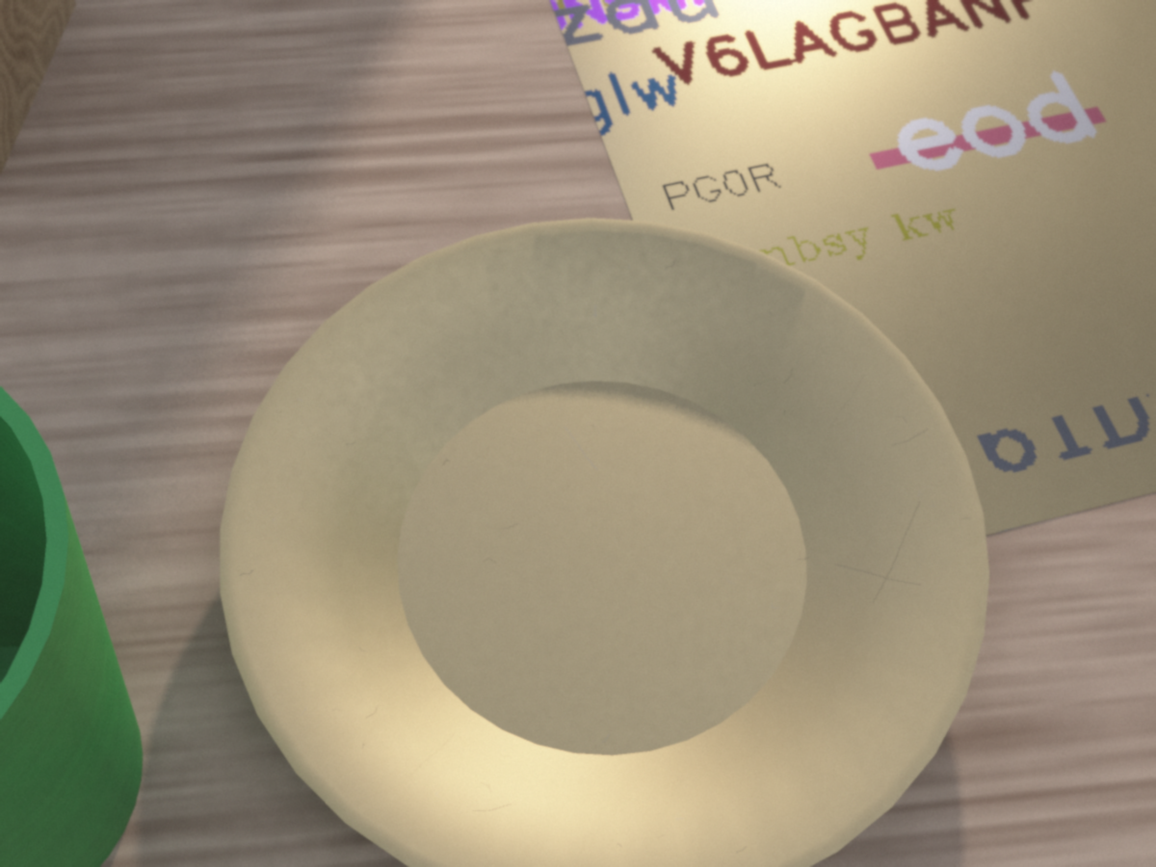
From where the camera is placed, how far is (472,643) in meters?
0.29

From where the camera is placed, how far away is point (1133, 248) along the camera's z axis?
1.150 ft

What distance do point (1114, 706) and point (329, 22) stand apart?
26.0 centimetres

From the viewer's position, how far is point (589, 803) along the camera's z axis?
10.57 inches

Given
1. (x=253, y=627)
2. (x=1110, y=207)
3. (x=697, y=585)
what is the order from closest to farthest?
(x=253, y=627), (x=697, y=585), (x=1110, y=207)

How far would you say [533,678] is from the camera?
287 millimetres

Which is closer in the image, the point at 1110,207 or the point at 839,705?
the point at 839,705

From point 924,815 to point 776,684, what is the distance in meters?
0.04

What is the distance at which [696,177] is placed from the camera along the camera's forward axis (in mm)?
358

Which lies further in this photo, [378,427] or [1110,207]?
[1110,207]

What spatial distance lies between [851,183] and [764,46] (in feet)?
0.17

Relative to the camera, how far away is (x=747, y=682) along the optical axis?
288 mm

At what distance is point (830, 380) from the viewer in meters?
0.31

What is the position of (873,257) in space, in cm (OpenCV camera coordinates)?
(7.3, -4.3, 34.7)

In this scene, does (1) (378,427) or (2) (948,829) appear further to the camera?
(1) (378,427)

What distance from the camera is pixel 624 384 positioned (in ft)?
1.06

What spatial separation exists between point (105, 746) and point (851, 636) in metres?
0.14

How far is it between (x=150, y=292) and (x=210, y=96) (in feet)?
0.20

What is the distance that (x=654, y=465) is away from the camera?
0.31m

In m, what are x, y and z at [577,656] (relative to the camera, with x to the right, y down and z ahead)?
(0.000, 0.046, 0.289)

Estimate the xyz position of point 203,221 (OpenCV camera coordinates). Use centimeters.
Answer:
(-9.2, -5.2, 34.7)

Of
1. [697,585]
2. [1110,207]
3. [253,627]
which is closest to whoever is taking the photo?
[253,627]

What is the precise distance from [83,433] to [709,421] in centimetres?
14.1
